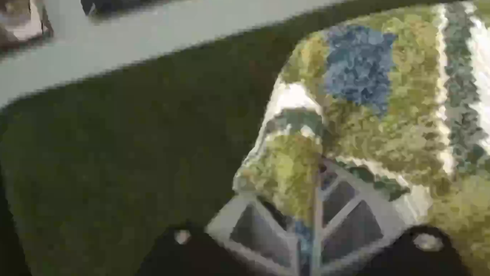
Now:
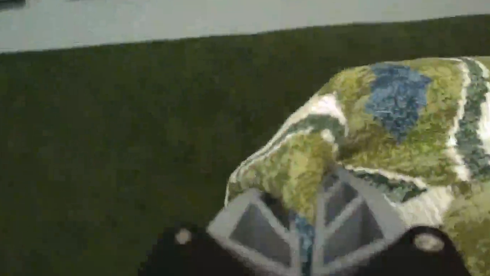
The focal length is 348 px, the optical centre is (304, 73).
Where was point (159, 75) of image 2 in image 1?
[205, 79]
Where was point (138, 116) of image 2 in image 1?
[194, 121]
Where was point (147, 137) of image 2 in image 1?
[206, 139]
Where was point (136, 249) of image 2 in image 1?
hidden
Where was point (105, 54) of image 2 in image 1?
[149, 70]
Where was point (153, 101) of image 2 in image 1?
[205, 105]
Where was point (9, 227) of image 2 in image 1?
[94, 250]
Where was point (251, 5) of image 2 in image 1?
out of view
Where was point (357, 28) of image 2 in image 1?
out of view
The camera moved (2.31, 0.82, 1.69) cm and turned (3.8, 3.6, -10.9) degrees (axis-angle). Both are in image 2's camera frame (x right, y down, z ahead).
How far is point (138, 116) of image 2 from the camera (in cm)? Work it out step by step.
In image 1: (194, 121)
Lens distortion: too large to triangulate
Depth by eye ≈ 44.1 cm
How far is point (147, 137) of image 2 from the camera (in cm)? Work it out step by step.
In image 1: (206, 139)
Lens distortion: too large to triangulate
Depth by eye ≈ 43.6 cm
